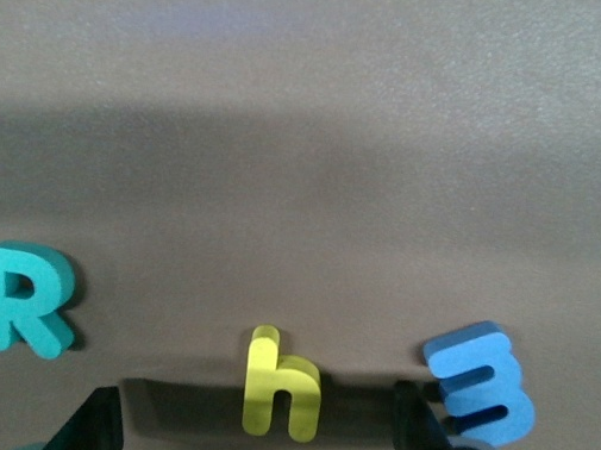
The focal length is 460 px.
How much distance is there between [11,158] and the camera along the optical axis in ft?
0.44

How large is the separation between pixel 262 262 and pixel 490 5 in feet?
0.30

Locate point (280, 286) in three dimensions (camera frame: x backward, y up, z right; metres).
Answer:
(-0.139, -0.018, -0.006)

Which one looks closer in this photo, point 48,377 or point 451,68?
point 451,68

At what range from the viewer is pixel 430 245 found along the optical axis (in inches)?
5.27

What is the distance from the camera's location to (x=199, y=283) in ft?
0.46

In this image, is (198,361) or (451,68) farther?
(198,361)

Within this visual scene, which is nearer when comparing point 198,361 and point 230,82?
point 230,82

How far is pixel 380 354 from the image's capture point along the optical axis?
143 mm

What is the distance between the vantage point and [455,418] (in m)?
0.14

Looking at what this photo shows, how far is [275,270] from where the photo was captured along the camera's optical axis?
13.8 centimetres

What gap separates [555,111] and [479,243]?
0.04m

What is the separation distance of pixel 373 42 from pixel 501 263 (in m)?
0.07

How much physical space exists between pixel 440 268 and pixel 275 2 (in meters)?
0.09

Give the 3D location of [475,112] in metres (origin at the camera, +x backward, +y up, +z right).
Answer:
(-0.124, 0.030, 0.047)

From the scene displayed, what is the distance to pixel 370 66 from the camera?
0.403 feet

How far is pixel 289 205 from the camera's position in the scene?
0.436 ft

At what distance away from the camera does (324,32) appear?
0.399ft

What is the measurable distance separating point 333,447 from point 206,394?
0.04 meters

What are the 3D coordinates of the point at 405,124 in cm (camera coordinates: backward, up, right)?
(-12.6, 2.7, 2.8)

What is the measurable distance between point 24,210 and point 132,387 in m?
0.07
